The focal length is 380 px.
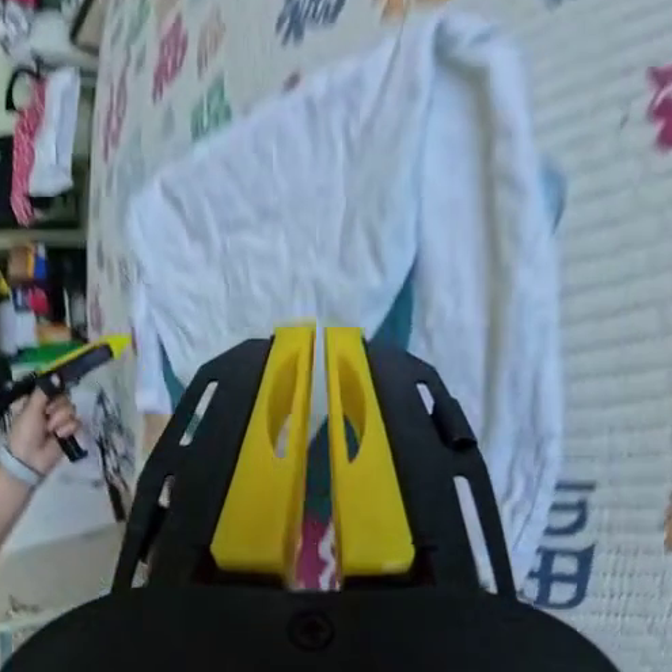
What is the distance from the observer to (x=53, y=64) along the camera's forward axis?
121.0 cm

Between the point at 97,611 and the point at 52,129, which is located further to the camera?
the point at 52,129

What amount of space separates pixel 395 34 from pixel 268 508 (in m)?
0.262

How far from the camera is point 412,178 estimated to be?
206 millimetres

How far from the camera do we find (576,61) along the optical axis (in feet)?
0.443

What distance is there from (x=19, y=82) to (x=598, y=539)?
202.3cm

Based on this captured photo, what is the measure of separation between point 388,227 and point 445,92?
0.279 feet

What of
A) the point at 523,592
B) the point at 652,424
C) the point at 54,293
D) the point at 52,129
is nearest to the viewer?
the point at 652,424

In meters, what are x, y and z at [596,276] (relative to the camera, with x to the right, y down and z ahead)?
(0.118, -0.027, 0.149)

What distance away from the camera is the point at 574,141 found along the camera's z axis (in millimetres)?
145

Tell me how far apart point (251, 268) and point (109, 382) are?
55.9cm

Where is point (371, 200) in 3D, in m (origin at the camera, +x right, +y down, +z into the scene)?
(0.022, -0.082, 0.223)

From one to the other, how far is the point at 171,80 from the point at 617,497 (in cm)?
62.1

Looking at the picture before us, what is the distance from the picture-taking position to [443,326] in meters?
0.202

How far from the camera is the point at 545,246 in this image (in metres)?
0.163

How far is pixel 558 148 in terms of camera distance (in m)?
0.151

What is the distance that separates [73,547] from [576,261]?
3.035 m

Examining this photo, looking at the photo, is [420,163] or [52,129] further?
[52,129]

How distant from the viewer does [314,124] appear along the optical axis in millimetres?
249

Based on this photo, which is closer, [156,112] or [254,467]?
[254,467]

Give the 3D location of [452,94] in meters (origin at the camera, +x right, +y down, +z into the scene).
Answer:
(0.066, -0.133, 0.182)

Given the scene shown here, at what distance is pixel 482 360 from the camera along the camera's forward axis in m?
0.189

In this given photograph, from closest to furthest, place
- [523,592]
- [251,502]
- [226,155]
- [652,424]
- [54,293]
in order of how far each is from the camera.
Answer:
[251,502], [652,424], [523,592], [226,155], [54,293]
